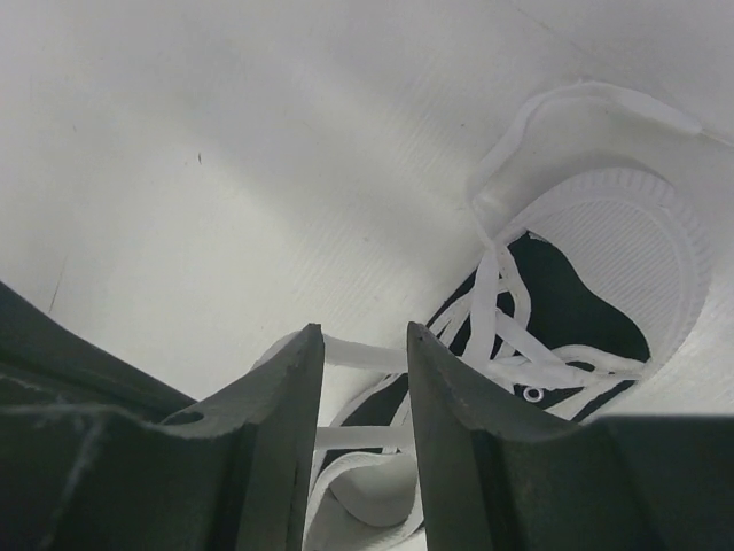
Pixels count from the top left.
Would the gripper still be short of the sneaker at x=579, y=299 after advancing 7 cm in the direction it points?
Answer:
nope
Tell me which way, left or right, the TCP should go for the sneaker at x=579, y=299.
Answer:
The answer is right.
